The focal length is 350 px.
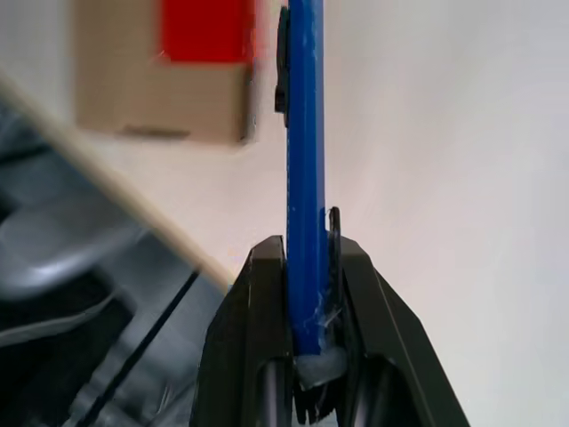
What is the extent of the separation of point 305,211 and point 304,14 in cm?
4.6

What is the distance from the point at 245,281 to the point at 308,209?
0.067 ft

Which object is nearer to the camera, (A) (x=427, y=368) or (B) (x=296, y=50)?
(A) (x=427, y=368)

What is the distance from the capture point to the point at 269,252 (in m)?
0.082

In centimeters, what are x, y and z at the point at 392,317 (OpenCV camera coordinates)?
(2.1, 2.0, 6.4)

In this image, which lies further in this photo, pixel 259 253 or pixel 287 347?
pixel 259 253

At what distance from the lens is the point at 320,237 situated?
0.069m

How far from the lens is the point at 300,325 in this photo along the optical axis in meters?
0.065

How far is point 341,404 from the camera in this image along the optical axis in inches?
2.62

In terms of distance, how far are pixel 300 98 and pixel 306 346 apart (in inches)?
2.02

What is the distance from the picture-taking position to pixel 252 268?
0.076 metres

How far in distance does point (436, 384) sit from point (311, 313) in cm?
2.3

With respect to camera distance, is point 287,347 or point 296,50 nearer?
point 287,347

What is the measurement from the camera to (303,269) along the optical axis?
0.219 ft

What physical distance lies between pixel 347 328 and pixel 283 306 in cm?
1.3

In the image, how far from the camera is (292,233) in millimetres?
69

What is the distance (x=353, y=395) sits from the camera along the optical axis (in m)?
0.062

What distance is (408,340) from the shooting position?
6.2 cm

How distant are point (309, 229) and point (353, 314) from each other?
0.059 ft

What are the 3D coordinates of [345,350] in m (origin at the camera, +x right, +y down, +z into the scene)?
(0.013, 0.026, 0.066)

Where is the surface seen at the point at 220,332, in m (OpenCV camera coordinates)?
(-0.011, 0.022, 0.063)
